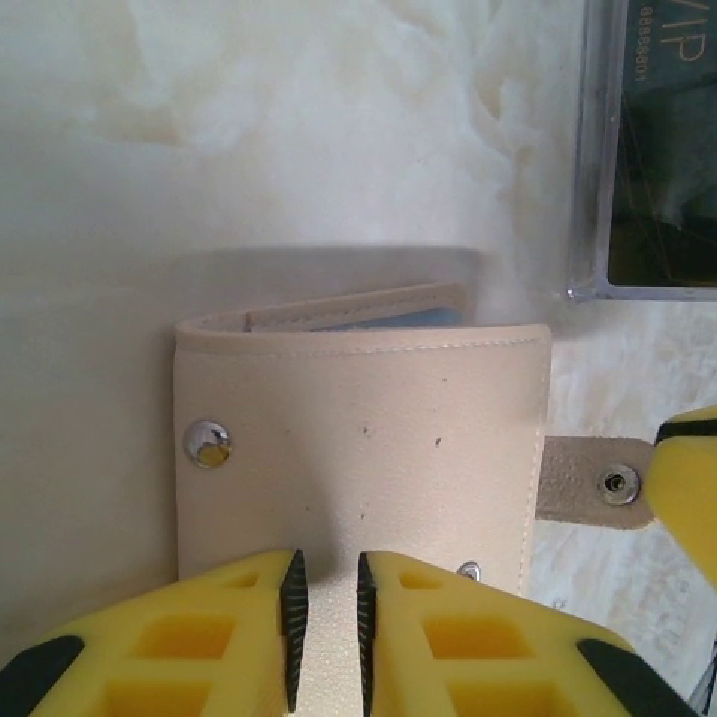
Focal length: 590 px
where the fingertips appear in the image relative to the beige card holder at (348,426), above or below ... below
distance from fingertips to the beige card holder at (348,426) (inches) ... 1.0
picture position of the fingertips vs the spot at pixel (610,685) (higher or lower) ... higher
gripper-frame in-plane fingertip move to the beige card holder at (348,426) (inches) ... 0.1 to the right / 0.9 up
